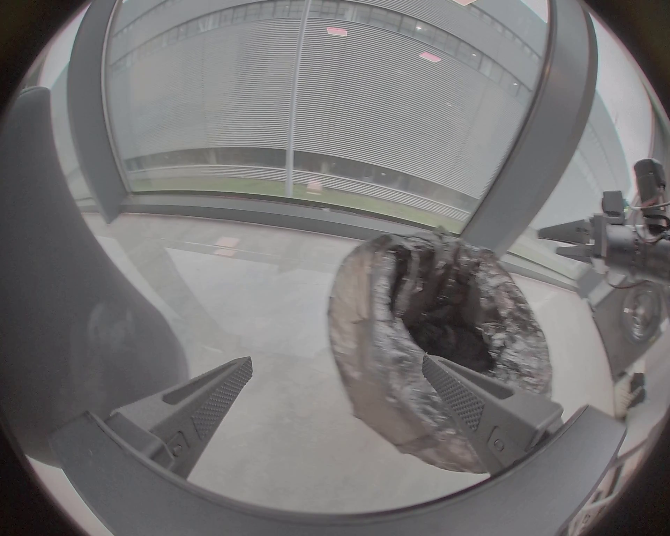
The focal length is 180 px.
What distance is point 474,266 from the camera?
0.197 m

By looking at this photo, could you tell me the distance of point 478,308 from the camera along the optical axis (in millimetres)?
193

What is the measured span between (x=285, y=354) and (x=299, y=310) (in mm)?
95

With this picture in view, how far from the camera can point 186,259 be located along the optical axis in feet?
1.278

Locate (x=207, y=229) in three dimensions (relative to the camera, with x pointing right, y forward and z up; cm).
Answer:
(-38.4, 47.2, 12.3)

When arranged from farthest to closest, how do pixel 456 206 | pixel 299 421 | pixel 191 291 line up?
pixel 456 206 → pixel 191 291 → pixel 299 421

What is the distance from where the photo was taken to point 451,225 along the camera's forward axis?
0.574 meters

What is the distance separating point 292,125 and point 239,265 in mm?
390

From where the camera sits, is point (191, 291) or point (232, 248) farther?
point (232, 248)

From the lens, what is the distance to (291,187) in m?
0.521

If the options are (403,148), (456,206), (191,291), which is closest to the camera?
(191,291)

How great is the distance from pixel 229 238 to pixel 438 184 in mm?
639

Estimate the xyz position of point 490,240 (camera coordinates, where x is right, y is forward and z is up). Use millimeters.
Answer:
(483, 452, 92)

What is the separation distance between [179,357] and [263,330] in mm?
174

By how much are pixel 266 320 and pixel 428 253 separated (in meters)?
0.306

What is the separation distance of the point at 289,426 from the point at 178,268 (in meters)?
0.433

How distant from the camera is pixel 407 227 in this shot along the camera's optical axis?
0.566 m

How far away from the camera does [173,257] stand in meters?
0.386

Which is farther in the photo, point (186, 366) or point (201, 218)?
point (201, 218)

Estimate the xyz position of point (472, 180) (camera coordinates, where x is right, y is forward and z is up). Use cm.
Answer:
(43.4, 45.0, 28.0)

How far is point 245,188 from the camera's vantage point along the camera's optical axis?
520 mm

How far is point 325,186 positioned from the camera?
51.7cm

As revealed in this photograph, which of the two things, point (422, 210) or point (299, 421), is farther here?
point (422, 210)
